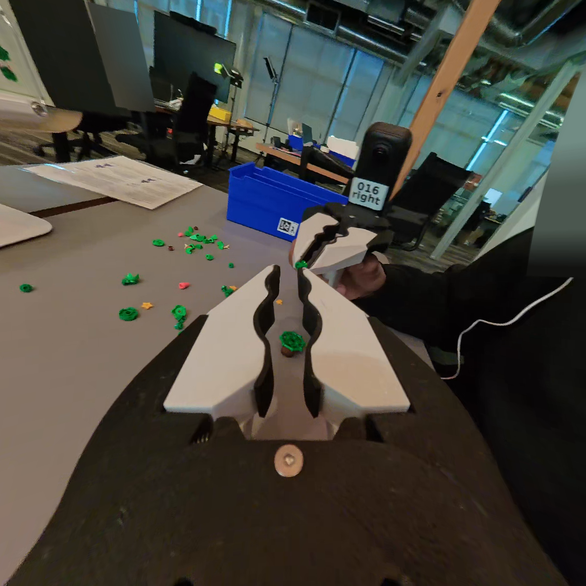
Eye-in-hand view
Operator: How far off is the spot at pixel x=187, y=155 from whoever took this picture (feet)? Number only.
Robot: 7
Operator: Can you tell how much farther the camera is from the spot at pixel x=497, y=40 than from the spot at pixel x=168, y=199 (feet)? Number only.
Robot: 8
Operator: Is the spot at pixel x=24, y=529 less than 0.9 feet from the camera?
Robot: yes
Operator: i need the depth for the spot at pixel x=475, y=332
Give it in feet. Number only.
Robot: 1
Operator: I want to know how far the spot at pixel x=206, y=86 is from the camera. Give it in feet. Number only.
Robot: 6
